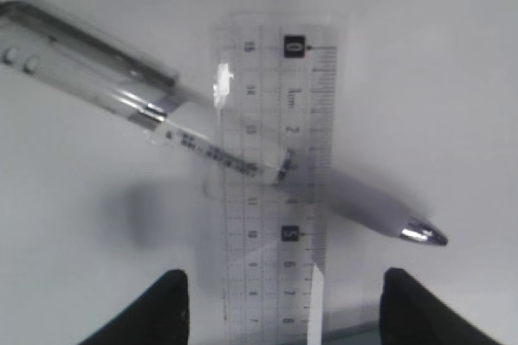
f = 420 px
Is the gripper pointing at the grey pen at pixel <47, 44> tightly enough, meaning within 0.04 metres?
no

